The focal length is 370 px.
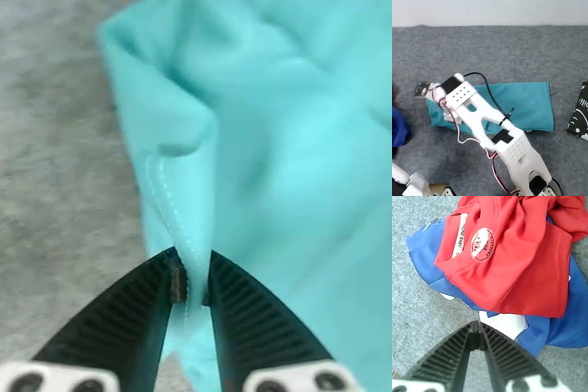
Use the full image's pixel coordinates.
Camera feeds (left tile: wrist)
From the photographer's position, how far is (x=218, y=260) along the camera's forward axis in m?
0.126

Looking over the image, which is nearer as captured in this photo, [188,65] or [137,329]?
[137,329]

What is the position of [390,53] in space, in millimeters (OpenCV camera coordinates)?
(65, -48, 121)

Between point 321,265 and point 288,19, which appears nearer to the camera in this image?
point 288,19

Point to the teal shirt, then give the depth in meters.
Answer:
(317, 163), 0.136 meters

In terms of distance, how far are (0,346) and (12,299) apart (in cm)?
3.4

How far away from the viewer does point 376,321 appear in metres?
0.167

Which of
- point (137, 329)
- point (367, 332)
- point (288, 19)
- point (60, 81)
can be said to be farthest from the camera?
point (367, 332)

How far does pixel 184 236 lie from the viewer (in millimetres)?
134

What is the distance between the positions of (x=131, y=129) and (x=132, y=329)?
2.74 inches

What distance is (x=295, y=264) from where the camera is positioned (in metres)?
0.156

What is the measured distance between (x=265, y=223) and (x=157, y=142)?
2.14 inches

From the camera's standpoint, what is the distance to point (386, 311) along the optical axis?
164 millimetres

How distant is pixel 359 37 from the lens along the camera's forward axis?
11.9 cm

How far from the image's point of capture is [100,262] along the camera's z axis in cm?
17.1

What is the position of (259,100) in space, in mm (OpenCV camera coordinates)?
(22, -33, 126)

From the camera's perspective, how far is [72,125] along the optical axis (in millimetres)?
144

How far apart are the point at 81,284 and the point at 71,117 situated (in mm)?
79
